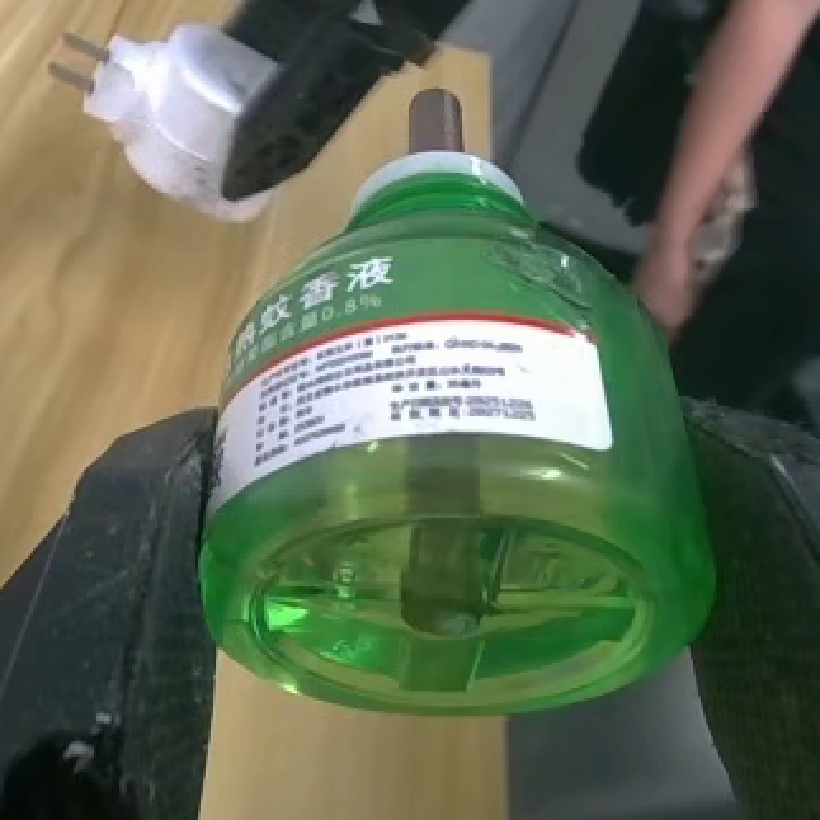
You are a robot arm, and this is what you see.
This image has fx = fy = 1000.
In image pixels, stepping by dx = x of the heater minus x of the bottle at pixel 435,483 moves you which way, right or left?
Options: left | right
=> left
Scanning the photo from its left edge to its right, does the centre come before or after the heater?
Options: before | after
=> after
